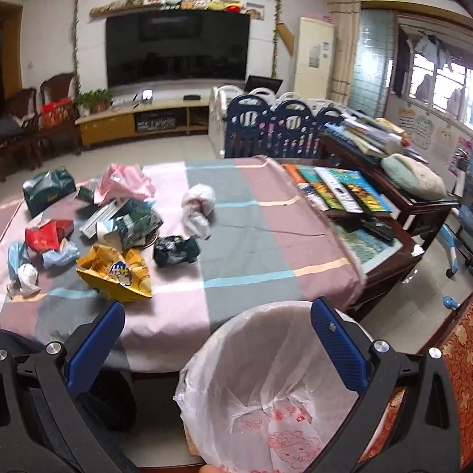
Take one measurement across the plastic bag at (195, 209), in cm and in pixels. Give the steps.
Real size ≈ 5.4 cm
Opposite edges: (183, 208), (210, 212)
Apparent size = sqrt((210 - 183)^2 + (212 - 208)^2) = 27 px
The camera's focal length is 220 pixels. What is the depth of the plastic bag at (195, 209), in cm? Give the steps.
Distance = focal length * real size / apparent size = 220 * 5.4 / 27 = 44.0 cm
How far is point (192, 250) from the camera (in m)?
0.342
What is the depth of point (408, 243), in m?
0.441
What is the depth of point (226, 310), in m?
0.313
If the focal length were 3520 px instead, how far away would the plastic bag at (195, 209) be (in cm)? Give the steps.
Distance = focal length * real size / apparent size = 3520 * 5.4 / 27 = 704.0 cm
